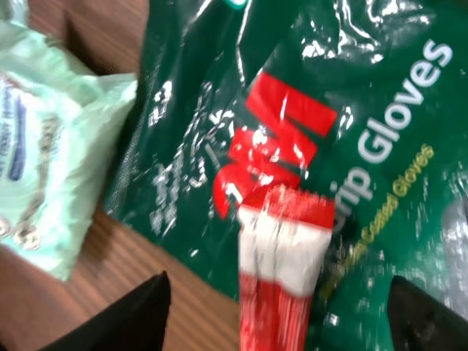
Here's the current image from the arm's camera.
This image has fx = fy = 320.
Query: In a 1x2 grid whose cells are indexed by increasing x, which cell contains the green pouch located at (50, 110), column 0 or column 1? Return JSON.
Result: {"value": "column 0"}
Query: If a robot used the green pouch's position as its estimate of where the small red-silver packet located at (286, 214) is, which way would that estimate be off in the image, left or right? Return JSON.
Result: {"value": "left"}
